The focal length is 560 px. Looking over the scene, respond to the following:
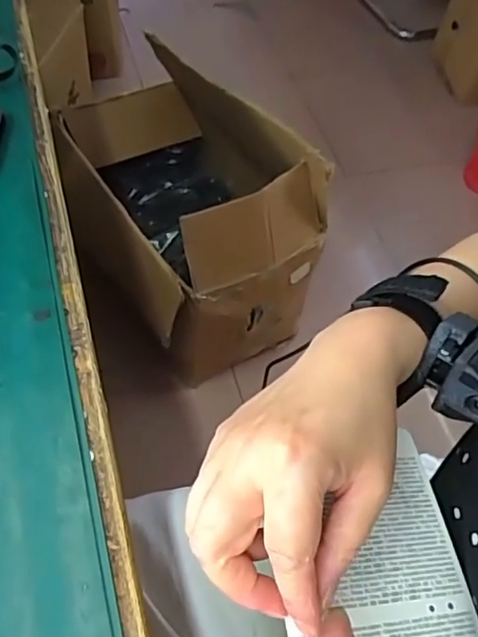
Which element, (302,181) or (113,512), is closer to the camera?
(113,512)

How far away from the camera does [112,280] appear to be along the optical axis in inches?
45.47

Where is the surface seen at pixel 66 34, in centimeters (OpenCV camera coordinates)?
(-40.6, -65.5, 133.8)

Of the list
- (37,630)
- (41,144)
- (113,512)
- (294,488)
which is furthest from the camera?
(41,144)

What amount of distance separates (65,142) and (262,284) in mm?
495

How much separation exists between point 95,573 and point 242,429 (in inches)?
4.32

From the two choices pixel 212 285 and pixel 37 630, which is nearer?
pixel 37 630

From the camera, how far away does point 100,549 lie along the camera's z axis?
27.5 cm

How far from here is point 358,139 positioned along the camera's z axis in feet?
5.867

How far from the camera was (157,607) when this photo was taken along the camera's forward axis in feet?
1.331

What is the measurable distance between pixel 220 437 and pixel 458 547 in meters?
0.140

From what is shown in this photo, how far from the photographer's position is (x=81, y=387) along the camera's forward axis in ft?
1.086

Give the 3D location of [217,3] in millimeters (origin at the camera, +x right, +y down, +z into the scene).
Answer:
(-86, -1120, 2106)

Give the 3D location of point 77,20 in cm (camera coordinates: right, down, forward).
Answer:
(-39.5, -71.4, 139.2)

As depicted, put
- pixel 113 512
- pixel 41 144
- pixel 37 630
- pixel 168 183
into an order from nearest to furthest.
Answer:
pixel 37 630, pixel 113 512, pixel 41 144, pixel 168 183

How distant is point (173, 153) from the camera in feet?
4.470

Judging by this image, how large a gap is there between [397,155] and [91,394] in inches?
62.76

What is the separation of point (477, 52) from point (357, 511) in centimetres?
189.0

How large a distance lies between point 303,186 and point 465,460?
0.792 meters

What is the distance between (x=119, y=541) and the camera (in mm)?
280

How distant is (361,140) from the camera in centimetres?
177.9

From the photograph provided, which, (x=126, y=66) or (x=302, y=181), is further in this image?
(x=126, y=66)

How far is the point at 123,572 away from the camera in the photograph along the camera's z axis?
27.1 centimetres
